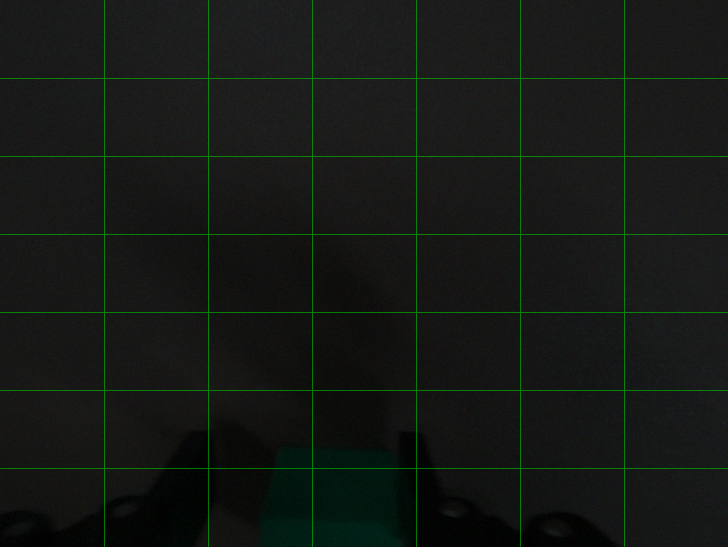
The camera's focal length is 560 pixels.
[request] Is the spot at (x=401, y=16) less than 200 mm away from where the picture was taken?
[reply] yep
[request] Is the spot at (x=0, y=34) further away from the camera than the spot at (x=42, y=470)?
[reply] nope
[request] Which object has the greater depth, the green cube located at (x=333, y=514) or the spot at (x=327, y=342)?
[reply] the spot at (x=327, y=342)
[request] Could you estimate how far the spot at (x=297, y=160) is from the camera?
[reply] 142 mm
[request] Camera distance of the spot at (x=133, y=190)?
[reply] 145 mm
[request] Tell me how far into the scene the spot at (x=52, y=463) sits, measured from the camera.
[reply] 162 mm
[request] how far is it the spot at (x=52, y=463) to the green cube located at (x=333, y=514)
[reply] 94 mm
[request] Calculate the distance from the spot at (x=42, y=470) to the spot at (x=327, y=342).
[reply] 98 mm
